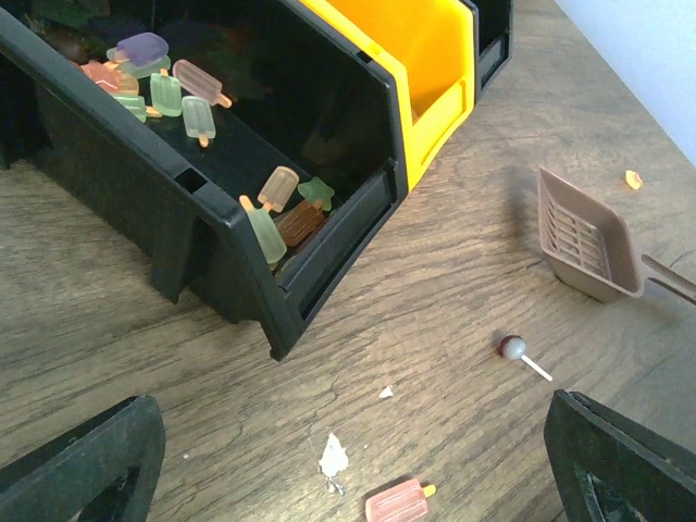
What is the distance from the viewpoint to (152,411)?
0.301 feet

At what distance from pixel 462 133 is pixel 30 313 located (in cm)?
31.1

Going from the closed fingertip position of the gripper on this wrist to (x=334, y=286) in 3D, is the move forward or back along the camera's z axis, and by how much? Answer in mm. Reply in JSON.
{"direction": "forward", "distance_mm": 89}

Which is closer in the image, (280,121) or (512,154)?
(280,121)

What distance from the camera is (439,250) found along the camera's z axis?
271 mm

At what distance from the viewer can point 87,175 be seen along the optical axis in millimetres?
165

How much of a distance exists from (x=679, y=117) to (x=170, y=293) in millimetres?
706

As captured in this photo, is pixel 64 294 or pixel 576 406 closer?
pixel 576 406

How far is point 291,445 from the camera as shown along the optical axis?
177mm

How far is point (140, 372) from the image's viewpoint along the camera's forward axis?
0.17 meters

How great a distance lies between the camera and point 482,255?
287mm

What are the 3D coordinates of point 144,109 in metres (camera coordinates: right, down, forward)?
(-0.108, -0.081, 0.220)

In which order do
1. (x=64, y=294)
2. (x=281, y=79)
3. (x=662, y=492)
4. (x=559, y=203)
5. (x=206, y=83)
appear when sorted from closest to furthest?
(x=662, y=492), (x=64, y=294), (x=281, y=79), (x=206, y=83), (x=559, y=203)

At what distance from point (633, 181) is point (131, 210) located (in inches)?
18.76

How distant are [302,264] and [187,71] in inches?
5.90

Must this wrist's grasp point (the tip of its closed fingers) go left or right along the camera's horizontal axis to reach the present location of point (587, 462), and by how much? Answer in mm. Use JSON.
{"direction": "right", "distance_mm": 44}

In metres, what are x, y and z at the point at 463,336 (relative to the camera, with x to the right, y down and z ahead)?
(0.064, 0.041, 0.245)

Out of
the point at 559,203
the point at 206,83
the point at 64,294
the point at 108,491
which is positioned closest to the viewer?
the point at 108,491

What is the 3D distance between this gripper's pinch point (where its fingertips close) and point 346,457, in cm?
10.2

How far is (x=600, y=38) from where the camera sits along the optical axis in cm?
64.2

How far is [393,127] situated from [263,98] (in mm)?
77

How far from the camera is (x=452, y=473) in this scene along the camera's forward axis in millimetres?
201

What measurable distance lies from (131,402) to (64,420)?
0.289ft

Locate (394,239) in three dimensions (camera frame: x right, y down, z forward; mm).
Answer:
(25, -15, 259)

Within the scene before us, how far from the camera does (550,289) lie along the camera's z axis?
300 mm

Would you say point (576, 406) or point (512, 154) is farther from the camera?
point (512, 154)

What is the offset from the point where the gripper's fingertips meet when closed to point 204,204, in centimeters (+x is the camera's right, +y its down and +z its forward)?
(-4.3, -5.2, 2.7)
